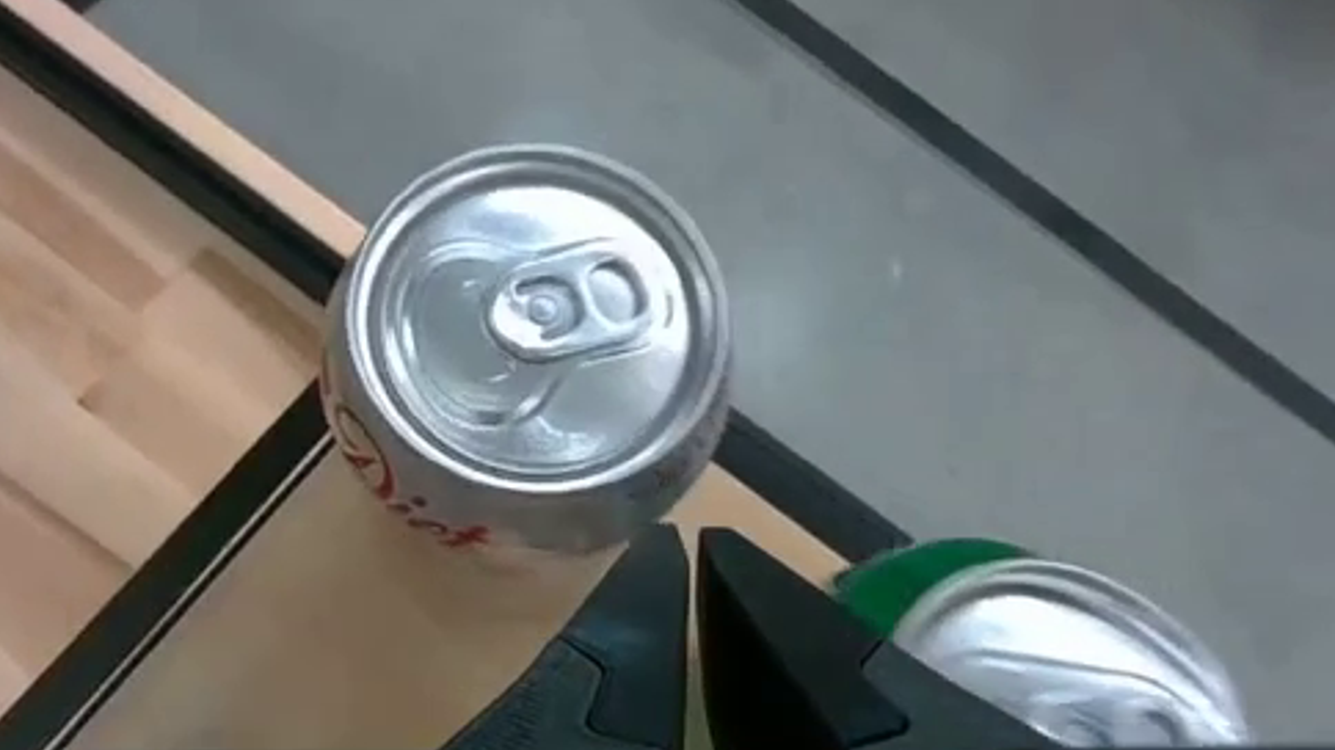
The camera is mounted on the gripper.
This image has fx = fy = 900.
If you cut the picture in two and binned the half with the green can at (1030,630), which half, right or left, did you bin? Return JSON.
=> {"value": "right"}
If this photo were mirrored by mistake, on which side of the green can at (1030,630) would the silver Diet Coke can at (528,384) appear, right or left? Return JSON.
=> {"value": "right"}
